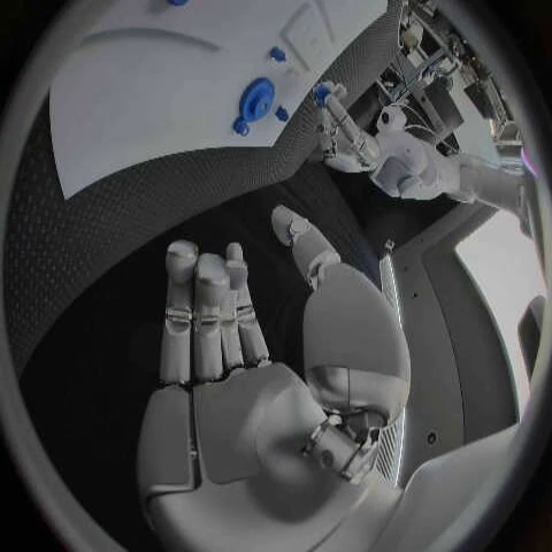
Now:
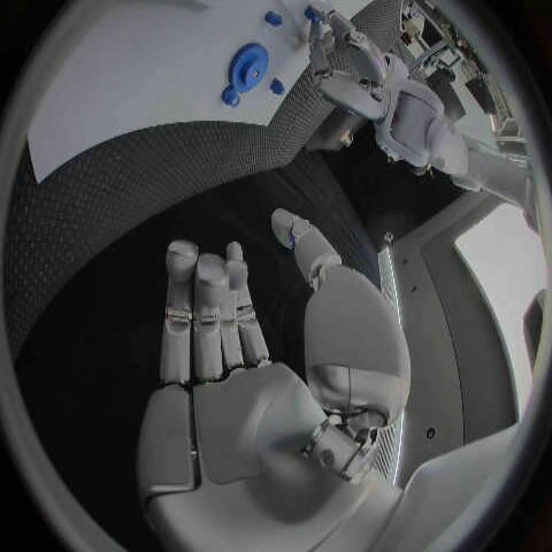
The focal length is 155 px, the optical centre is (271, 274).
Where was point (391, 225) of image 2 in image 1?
[391, 232]
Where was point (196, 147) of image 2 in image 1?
[208, 170]
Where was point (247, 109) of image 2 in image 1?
[255, 136]
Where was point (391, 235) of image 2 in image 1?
[392, 242]
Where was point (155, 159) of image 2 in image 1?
[174, 182]
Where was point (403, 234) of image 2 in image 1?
[403, 241]
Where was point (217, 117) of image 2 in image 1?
[229, 144]
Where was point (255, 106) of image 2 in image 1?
[262, 132]
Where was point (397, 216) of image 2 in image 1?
[397, 224]
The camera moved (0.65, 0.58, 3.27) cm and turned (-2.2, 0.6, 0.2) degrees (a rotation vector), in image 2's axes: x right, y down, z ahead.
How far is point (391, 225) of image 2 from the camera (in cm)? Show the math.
Same point in image 1: (391, 232)
Lens distortion: too large to triangulate
Estimated depth ≈ 222.8 cm
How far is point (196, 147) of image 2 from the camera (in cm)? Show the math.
Same point in image 1: (208, 170)
Lens distortion: too large to triangulate
Estimated depth ≈ 19.9 cm
